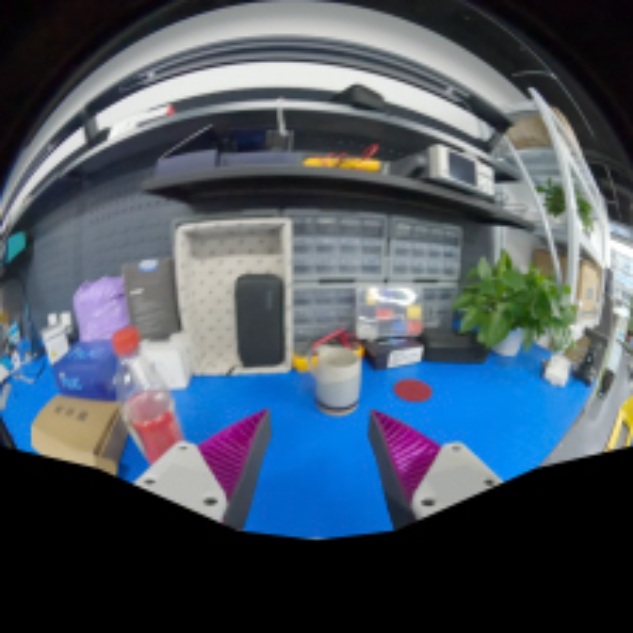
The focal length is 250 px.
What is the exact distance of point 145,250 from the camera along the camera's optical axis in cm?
64.8

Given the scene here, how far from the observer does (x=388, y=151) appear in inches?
27.56

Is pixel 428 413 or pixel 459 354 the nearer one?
pixel 428 413

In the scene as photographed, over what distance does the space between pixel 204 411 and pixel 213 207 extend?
22.87 inches

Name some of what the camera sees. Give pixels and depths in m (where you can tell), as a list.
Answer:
- blue table (312, 487): 0.271 m
- blue container (89, 368)
- cardboard box (80, 430)
- small red disc (413, 388): 0.501 m
- white cup (340, 380): 0.404 m
- potted plant (518, 303): 0.503 m

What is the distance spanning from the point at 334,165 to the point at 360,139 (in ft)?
1.072

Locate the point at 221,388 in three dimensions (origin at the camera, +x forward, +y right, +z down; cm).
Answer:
(49.6, -21.1, 16.1)

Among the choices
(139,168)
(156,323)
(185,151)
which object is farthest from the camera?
(139,168)

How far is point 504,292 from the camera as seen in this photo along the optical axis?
53.0cm

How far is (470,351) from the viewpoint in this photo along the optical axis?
572 mm

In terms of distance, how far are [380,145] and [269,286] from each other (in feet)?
2.094

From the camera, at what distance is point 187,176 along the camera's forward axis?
371mm

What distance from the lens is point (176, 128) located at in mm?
430

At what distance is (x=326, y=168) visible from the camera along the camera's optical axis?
420 millimetres

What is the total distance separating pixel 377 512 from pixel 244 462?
0.249 m

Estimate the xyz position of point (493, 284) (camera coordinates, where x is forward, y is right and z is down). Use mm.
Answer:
(523, 458, -81)

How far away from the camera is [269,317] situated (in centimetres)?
53.5
